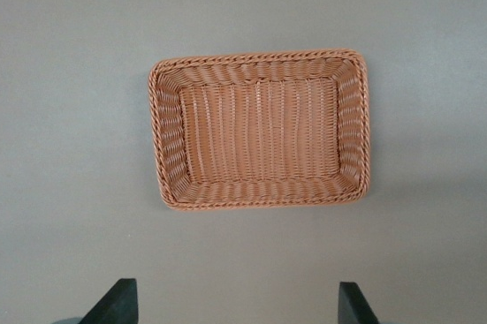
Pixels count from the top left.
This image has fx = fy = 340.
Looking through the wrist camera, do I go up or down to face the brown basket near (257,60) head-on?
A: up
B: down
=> A
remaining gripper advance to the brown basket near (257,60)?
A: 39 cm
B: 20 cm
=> A
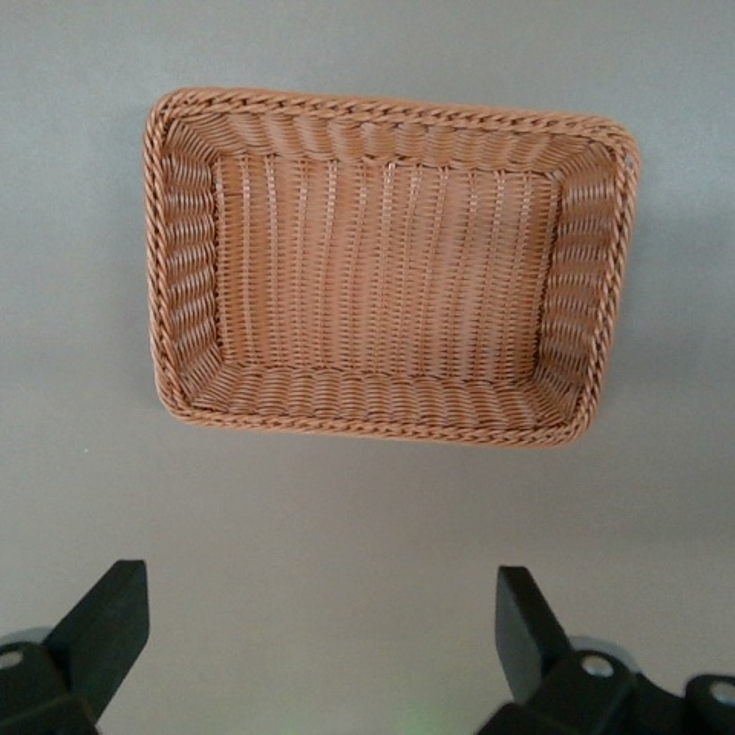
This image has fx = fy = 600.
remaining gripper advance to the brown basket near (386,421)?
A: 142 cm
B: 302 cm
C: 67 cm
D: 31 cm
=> D
